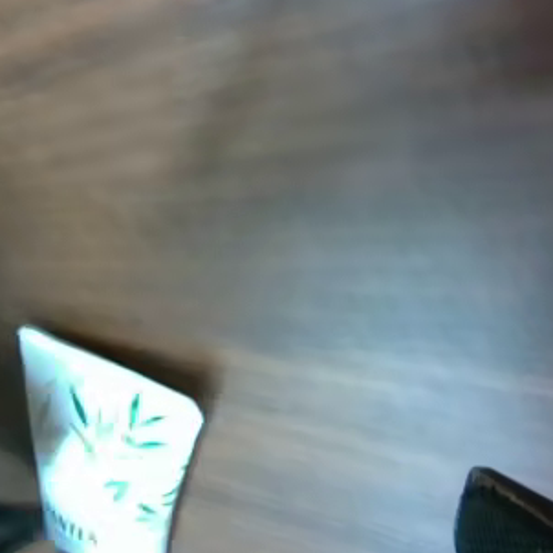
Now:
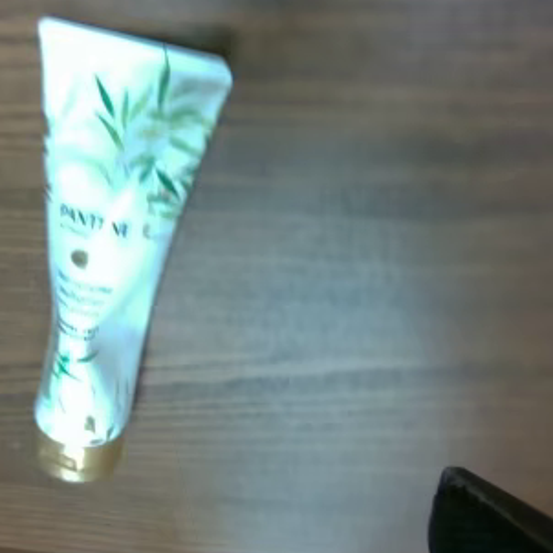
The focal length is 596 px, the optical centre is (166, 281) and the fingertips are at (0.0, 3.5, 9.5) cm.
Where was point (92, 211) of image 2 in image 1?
[77, 523]
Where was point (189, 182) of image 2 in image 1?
[170, 500]
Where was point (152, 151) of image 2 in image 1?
[125, 475]
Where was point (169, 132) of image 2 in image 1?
[140, 460]
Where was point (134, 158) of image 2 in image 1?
[108, 479]
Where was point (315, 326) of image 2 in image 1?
out of view
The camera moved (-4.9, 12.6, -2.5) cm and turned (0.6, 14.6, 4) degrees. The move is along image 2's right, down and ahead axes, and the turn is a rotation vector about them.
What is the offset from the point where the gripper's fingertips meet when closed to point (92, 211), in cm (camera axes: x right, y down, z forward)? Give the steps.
In image 1: (77, 523)
Lens distortion: small
With the camera's turn undone = (77, 523) rotated by (-0.6, -14.6, -4) degrees = (-69, 560)
Shift in y = 560 − 211 = 349 px
Pixels from centre = 560 − 281 = 279 px
Depth = (focal length × move down − pixels from centre × move ahead) / shift = (596 × 12.6 − 279 × (-2.5)) / 349 = (7509.6 − (-697.5)) / 349 = 8207.1 / 349 = 23.5 cm
Right of the camera = (x − centre x) × depth / focal length = (92 − 166) × 23.5 / 596 = -2.9 cm
Down from the camera = (y − centre y) × depth / focal length = (211 − 281) × 23.5 / 596 = -2.8 cm
Offset = (right, down, depth) − fingertips = (-2.9, -2.8, 23.5) − (0.0, 3.5, 9.5) = (-2.9, -6.3, 14.0) cm
Between the fingers? no
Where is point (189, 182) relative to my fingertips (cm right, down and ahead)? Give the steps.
In image 1: (170, 500)
Lens distortion: small
With the camera's turn undone = (170, 500) rotated by (-0.6, -14.6, -4) degrees = (31, 518)
Shift in y = 518 − 182 = 336 px
Pixels from centre = 518 − 281 = 237 px
Depth = (focal length × move down − pixels from centre × move ahead) / shift = (596 × 12.6 − 237 × (-2.5)) / 336 = (7509.6 − (-592.5)) / 336 = 8102.1 / 336 = 24.1 cm
Right of the camera = (x − centre x) × depth / focal length = (189 − 166) × 24.1 / 596 = 0.9 cm
Down from the camera = (y − centre y) × depth / focal length = (182 − 281) × 24.1 / 596 = -4.0 cm
Offset = (right, down, depth) − fingertips = (0.9, -4.0, 24.1) − (0.0, 3.5, 9.5) = (0.9, -7.5, 14.6) cm
Between the fingers? no
